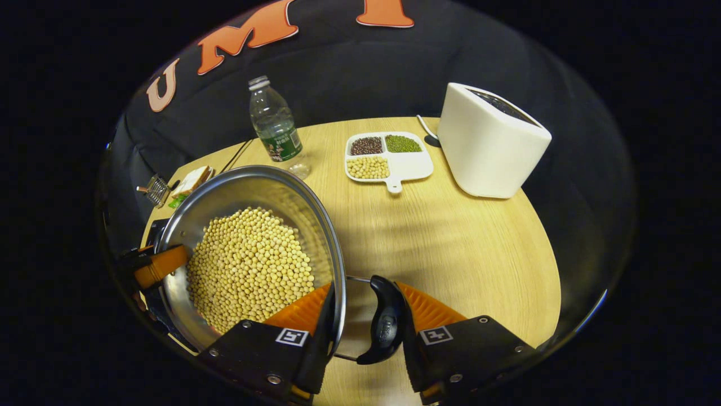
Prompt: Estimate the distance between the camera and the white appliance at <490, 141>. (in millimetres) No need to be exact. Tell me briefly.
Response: Roughly 166 mm from the viewpoint.

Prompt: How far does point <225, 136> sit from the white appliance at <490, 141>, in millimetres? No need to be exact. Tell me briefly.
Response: Roughly 761 mm.

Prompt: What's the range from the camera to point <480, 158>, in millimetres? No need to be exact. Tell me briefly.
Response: Estimated at 194 mm.

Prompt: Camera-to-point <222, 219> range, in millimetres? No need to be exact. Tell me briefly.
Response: About 207 mm from the camera.

